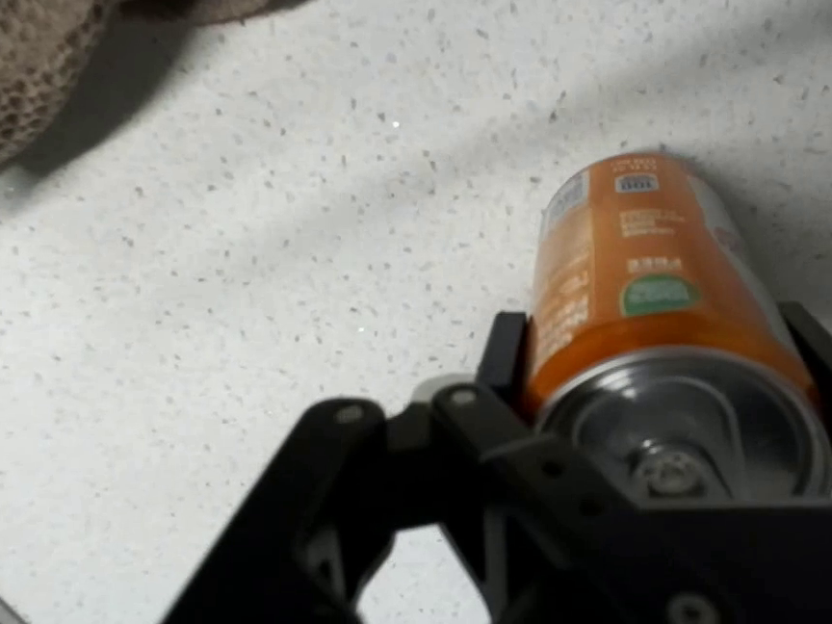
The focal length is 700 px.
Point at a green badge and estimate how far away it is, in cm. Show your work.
Pixel: (658, 295)
Edges: (622, 298), (695, 288)
Span in the image = √((695 - 622)² + (298 - 288)²) = 74 px
Actual span ≈ 1.4 cm
Depth = focal length × actual span / span in the image = 700 × 1.4 / 74 = 13.2 cm
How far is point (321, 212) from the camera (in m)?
0.228
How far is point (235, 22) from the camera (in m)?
0.204
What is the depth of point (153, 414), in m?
0.276
